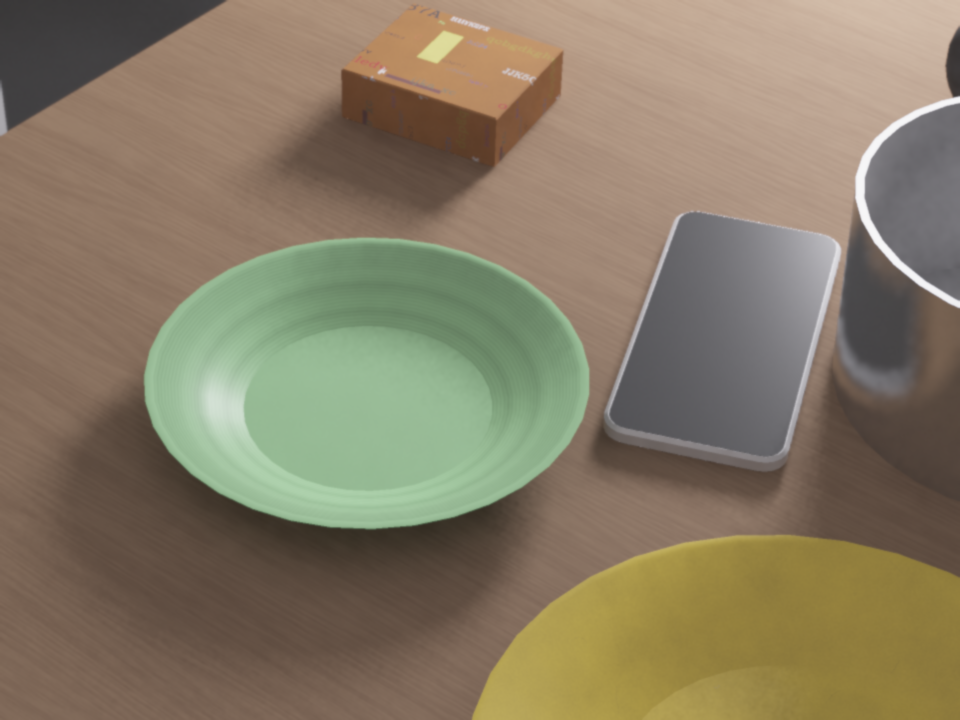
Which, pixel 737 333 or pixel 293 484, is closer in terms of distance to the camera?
pixel 293 484

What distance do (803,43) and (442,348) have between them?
317 mm

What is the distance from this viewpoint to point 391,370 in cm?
95.1

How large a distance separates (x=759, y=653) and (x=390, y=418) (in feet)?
0.626

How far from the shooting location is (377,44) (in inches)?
43.33

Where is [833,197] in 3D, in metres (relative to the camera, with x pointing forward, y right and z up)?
(1.062, 0.168, 0.077)

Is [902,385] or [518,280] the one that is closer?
[902,385]

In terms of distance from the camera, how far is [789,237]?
102.3cm

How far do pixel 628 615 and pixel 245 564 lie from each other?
0.496 ft

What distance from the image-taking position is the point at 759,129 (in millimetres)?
1104

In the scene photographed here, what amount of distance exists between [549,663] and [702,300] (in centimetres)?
23.5

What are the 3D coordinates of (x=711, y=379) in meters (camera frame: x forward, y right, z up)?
(0.945, 0.098, -0.008)

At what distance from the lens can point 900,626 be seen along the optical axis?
83.4 cm

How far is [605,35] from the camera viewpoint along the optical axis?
116.6 centimetres

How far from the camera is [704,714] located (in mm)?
810

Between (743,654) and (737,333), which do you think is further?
(737,333)

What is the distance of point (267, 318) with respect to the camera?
96.5cm
